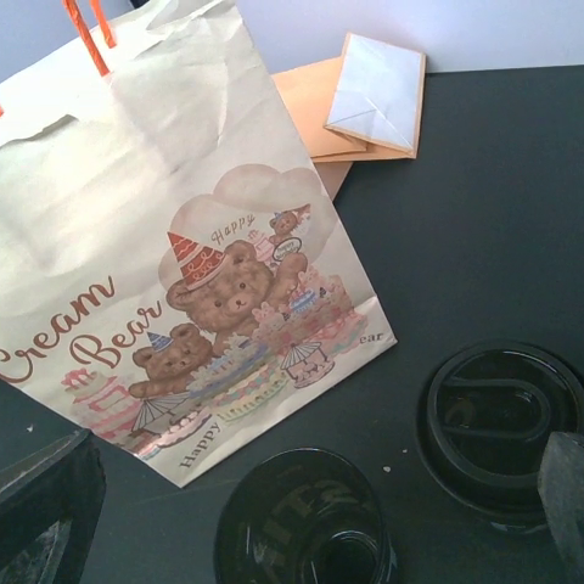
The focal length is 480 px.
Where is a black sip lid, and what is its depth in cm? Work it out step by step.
Pixel: (498, 398)
Edges: (462, 501), (541, 350)
Size in the image = sqrt((541 - 462)^2 + (501 - 350)^2) = 170 px
True size ≈ 7.9 cm
Depth = focal length * true size / size in the image = 480 * 7.9 / 170 = 22.3 cm
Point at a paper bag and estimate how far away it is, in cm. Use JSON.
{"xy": [140, 258], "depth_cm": 24.5}
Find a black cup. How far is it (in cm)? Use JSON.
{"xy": [301, 522], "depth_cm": 29.3}
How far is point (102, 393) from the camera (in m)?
0.287
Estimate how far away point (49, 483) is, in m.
0.077
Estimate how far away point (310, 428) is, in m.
0.365
